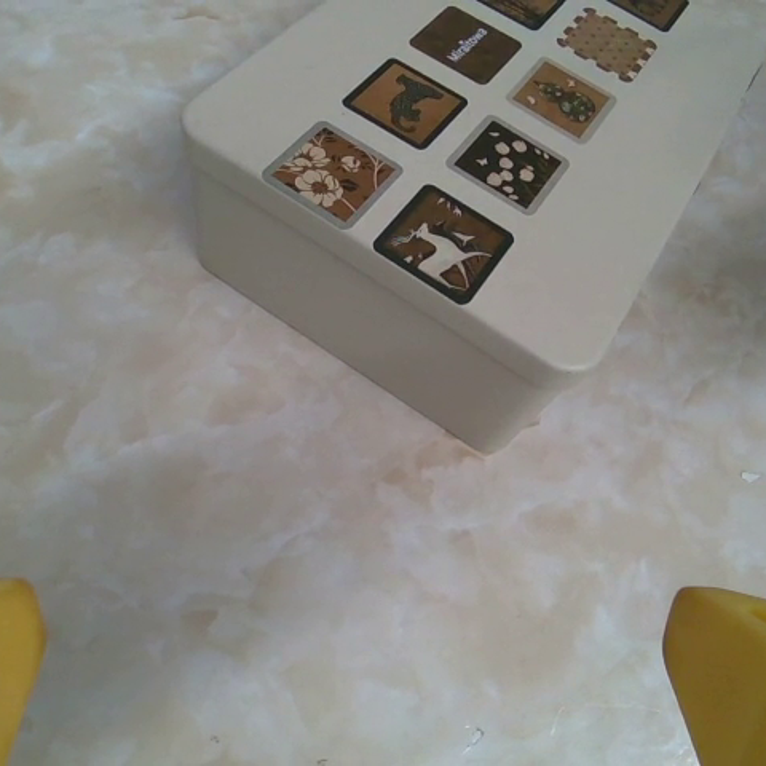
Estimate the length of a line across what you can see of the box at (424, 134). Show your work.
Physical size ~ 17.4 cm
Endpoints: (267, 48), (653, 261)
Size in pixels = sqrt((653 - 267)**2 + (261 - 48)**2) = 441 px
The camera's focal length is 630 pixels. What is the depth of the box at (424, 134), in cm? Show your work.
Depth = focal length * physical size / size in pixels = 630 * 17.4 / 441 = 24.9 cm
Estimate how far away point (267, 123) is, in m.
0.236
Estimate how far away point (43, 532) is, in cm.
23.9
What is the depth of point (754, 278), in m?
0.353
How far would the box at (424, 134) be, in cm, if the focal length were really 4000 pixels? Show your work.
Depth = focal length * physical size / size in pixels = 4000 * 17.4 / 441 = 157.8 cm
